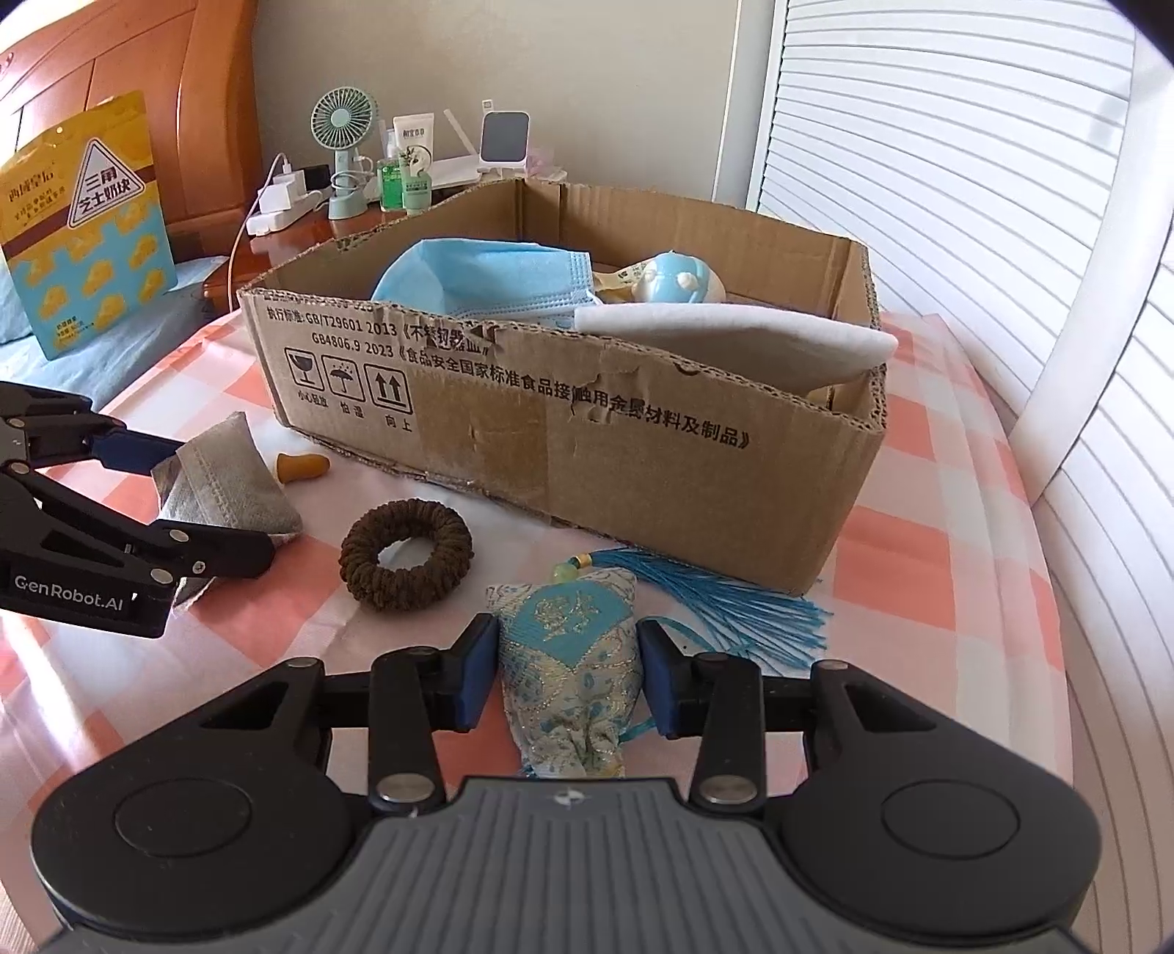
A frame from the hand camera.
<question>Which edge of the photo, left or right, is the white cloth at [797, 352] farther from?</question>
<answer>left</answer>
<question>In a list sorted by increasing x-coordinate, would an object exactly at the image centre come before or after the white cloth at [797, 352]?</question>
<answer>before</answer>
